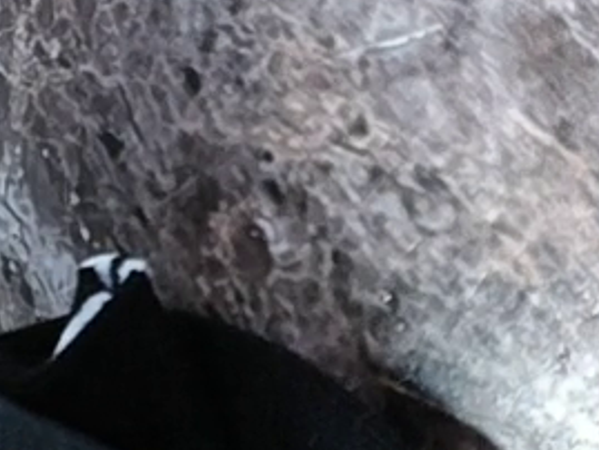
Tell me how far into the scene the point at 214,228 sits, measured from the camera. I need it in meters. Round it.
Around 0.08 meters
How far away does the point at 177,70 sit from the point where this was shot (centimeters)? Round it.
Around 8 centimeters
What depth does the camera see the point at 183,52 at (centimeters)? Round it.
Around 8 centimeters
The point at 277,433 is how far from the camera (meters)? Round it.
Around 0.07 meters
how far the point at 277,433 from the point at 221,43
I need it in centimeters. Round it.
Around 4 centimeters
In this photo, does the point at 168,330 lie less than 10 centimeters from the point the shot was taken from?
Yes
